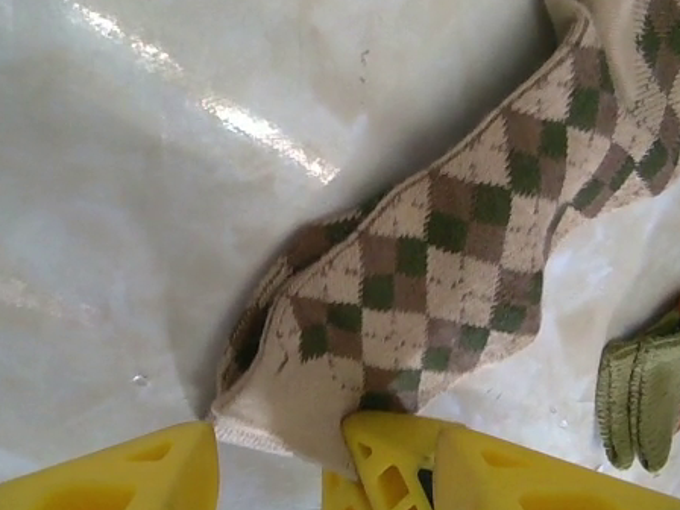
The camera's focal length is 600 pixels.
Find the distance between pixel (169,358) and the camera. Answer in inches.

The camera is 6.5 in from pixel (169,358).

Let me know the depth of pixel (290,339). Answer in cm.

Looks like 16.7 cm.

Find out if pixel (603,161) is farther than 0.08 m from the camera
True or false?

true

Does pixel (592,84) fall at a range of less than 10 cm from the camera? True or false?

false

